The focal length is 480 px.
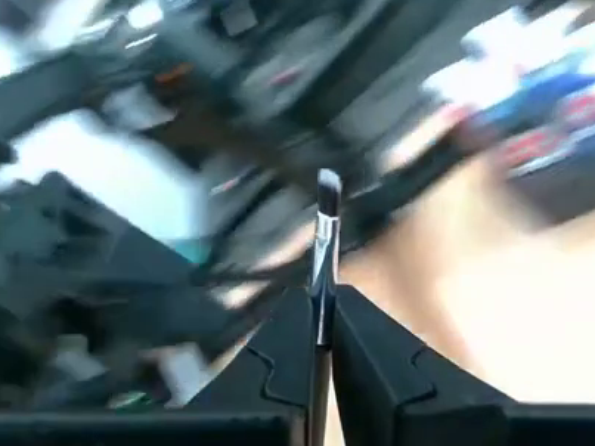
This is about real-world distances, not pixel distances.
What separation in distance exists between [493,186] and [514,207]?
0.057 meters

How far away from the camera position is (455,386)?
63mm

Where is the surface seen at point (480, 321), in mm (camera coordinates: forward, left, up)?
(471, -177, -95)

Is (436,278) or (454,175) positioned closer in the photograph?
(436,278)

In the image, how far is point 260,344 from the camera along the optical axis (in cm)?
7.5

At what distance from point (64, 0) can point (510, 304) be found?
3473 mm

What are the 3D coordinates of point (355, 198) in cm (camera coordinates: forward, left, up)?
(71.6, -8.5, 3.6)

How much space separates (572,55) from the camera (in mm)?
387

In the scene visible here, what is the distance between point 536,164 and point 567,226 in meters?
0.079

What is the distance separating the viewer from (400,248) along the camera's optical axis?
645 mm

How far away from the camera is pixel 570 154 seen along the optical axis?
0.424 metres

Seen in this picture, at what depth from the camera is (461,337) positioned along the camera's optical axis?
47.5cm

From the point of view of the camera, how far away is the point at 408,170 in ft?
2.377

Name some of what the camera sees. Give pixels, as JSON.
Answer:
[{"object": "thin paintbrush", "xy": [325, 208]}]

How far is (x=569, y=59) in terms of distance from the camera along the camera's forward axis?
1.266 feet

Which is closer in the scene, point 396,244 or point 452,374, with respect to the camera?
point 452,374

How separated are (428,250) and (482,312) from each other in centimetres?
13.4

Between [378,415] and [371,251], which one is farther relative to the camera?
[371,251]
